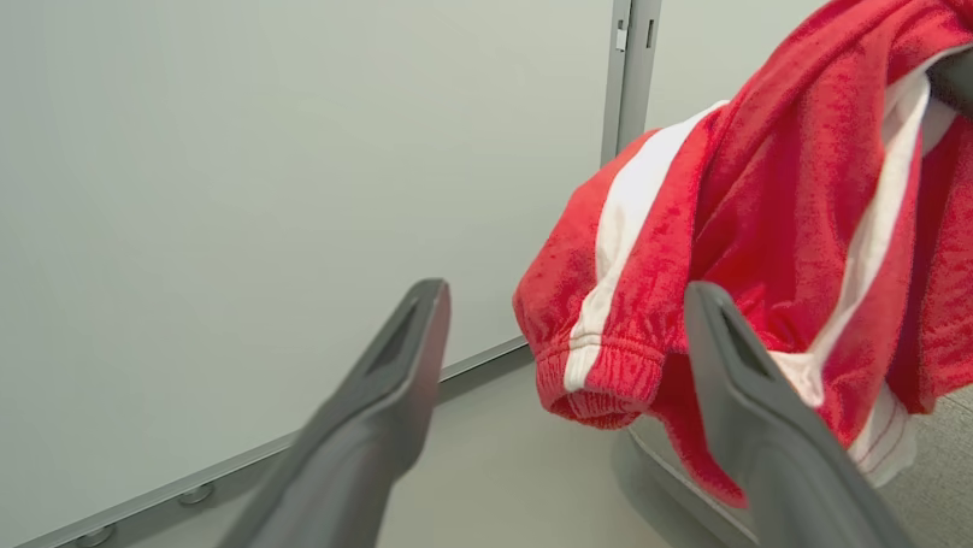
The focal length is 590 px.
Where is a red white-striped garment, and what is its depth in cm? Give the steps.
Position in the image: (744, 204)
Endpoints: (729, 101), (937, 397)
Apparent size = √((937 - 729)² + (397 - 101)²) = 362 px
Real size ≈ 11.0 cm
Distance = focal length × real size / apparent size = 590 × 11.0 / 362 = 17.9 cm
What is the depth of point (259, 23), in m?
0.486
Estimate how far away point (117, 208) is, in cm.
47.9
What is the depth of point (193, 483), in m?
0.632
